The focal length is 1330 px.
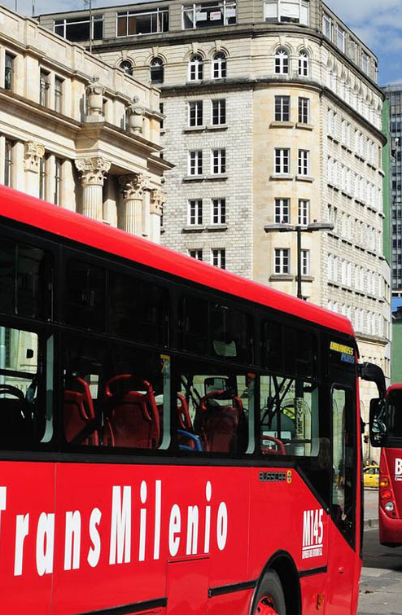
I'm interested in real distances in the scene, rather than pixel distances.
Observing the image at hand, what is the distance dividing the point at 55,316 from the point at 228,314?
7.69ft

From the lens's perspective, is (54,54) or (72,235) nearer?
(72,235)

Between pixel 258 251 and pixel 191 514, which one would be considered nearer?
pixel 191 514

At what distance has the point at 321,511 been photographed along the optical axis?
34.2ft

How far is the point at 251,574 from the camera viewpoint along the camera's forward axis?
8.84m

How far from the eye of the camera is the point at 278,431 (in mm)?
9479

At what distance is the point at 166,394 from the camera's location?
7547mm

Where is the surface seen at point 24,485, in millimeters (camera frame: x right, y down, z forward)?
(-785, 791, 5936)

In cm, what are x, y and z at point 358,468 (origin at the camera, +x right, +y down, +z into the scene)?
(139, 142, 1165)

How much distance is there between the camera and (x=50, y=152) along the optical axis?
58247mm

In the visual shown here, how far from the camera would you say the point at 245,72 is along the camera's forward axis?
78898 millimetres

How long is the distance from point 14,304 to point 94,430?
1.00 meters

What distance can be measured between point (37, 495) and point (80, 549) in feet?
1.74

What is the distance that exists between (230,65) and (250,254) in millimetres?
11870

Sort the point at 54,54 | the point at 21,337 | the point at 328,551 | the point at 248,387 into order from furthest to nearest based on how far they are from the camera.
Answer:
the point at 54,54 → the point at 328,551 → the point at 248,387 → the point at 21,337

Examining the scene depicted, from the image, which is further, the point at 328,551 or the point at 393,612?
the point at 393,612

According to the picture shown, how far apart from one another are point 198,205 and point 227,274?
7087 cm

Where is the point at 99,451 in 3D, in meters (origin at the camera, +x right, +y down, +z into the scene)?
(-0.51, 0.73, 6.70)

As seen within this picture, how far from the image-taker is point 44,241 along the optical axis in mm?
6313

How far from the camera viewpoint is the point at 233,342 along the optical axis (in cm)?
861

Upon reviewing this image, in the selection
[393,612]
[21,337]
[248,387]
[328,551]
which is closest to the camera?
[21,337]

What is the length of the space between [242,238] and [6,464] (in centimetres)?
7163

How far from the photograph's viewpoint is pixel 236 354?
8624mm
